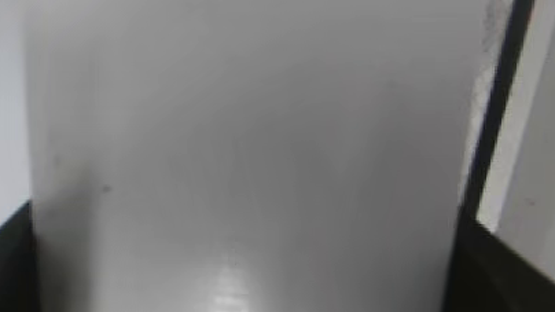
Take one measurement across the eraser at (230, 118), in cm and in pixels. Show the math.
Actual size ≈ 5.9 cm
Endpoints: (29, 118), (467, 118)
Size in the image = 467 - 29 = 438 px
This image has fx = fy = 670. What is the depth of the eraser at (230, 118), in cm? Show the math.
Depth = focal length × actual size / size in the image = 670 × 5.9 / 438 = 9.0 cm
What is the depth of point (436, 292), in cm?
9.8
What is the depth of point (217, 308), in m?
0.097
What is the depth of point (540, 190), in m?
0.147
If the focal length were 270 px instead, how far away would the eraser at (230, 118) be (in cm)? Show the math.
Depth = focal length × actual size / size in the image = 270 × 5.9 / 438 = 3.6 cm
